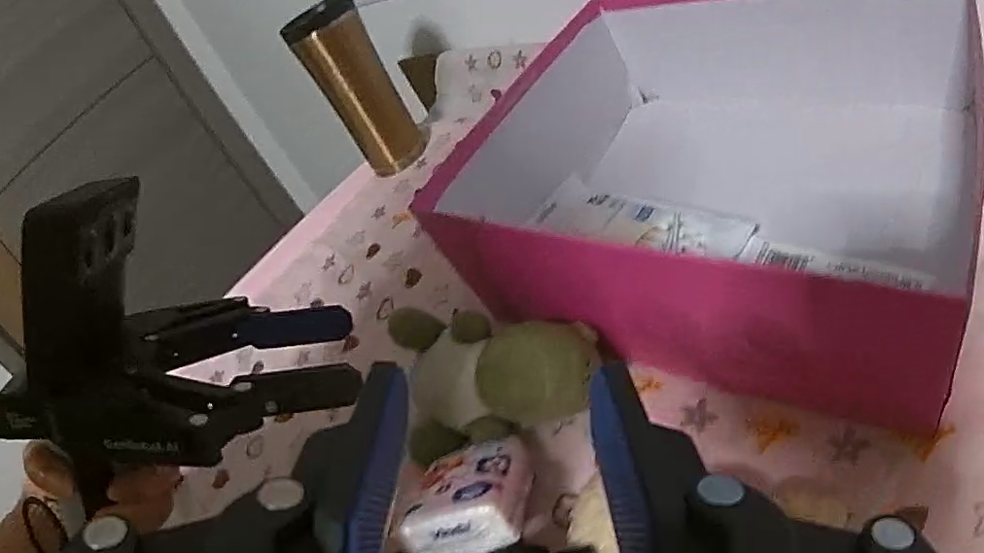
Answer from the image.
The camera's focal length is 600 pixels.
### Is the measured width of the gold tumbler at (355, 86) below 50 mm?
no

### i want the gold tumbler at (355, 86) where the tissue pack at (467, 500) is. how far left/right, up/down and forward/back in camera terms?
right 130 mm, down 259 mm and back 345 mm

